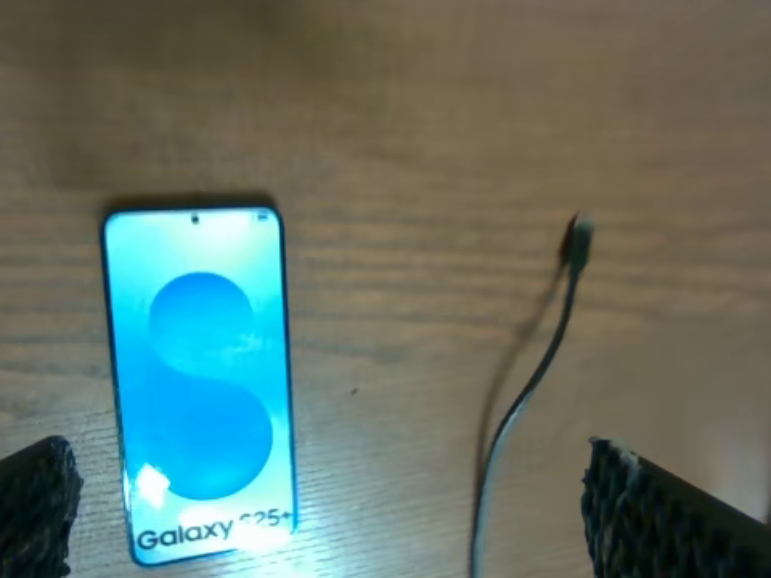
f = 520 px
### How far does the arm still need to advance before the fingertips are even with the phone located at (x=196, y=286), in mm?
128 mm

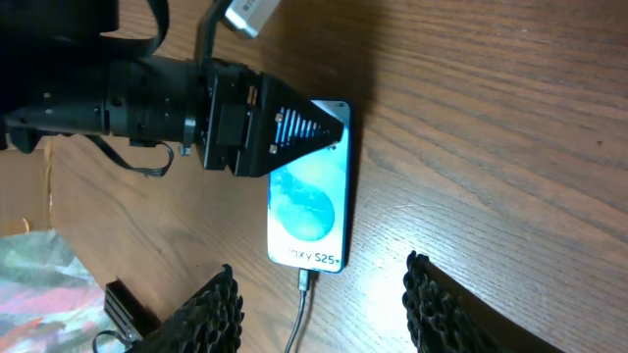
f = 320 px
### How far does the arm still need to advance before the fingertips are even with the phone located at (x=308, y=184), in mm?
187 mm

